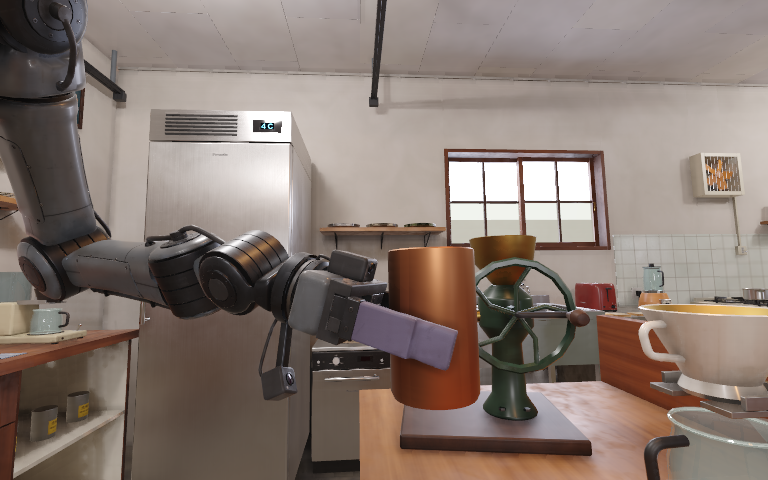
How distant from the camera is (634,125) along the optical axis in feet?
9.555

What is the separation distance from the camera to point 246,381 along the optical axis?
173.7 centimetres

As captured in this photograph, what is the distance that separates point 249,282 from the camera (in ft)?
1.069

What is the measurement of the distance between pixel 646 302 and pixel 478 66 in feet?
6.775

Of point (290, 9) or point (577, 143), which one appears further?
point (577, 143)

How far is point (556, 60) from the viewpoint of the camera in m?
2.647

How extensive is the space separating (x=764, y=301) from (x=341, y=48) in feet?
10.856

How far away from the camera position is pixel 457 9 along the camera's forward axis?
6.969 feet

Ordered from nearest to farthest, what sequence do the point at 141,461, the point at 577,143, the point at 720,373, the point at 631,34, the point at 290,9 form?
the point at 720,373
the point at 141,461
the point at 290,9
the point at 631,34
the point at 577,143

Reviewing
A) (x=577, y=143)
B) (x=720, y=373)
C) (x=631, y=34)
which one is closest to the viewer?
(x=720, y=373)

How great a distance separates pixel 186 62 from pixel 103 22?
1.654ft

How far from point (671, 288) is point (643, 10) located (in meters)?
2.001

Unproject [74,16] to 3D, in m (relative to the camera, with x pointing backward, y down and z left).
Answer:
(-0.372, -0.234, 0.323)

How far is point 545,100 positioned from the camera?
9.444 feet

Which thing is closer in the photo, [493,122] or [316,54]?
[316,54]

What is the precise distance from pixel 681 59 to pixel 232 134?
3.218 metres

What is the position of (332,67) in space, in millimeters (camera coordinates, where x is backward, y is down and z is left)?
(-2697, -1308, 391)

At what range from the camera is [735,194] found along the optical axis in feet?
9.206

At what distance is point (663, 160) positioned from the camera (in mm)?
2899

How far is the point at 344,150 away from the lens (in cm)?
271.9

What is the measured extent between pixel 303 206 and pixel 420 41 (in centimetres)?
137.1

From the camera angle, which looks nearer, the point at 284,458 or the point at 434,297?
the point at 434,297

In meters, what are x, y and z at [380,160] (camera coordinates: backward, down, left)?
(-2.732, -0.611, 0.027)
